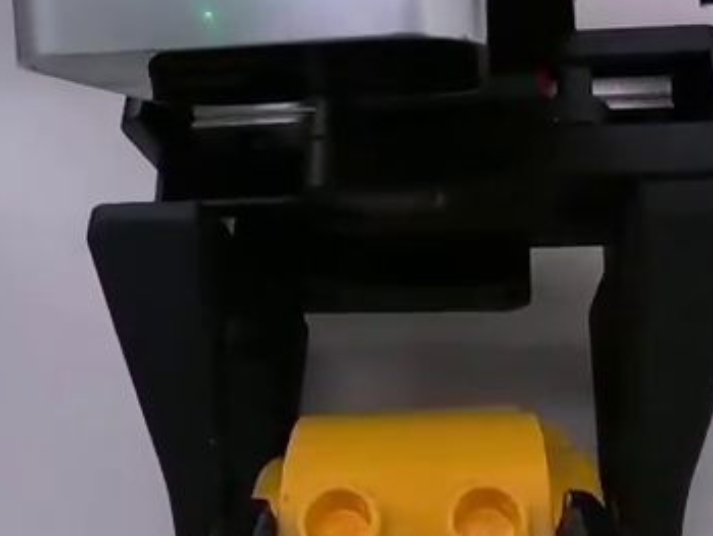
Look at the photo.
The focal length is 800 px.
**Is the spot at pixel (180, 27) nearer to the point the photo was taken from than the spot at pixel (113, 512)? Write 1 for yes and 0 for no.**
1

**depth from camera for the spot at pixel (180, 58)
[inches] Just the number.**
3.0

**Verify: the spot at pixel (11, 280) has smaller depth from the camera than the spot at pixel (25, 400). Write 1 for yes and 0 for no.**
0

